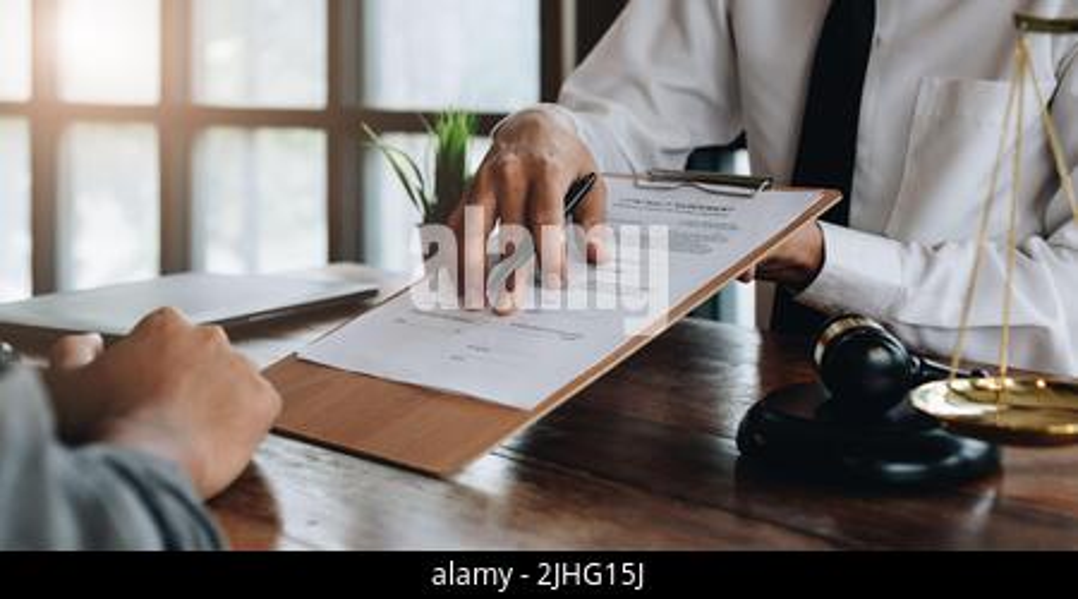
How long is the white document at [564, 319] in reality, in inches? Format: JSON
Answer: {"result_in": 12}
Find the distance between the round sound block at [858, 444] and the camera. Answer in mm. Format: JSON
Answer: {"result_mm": 1053}
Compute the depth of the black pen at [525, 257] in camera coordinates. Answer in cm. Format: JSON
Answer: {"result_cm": 122}
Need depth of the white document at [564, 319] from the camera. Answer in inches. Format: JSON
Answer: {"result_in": 46}
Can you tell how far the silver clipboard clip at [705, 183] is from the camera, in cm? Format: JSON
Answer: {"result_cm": 127}
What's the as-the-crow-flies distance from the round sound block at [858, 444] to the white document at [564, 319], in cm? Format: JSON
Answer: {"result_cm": 20}
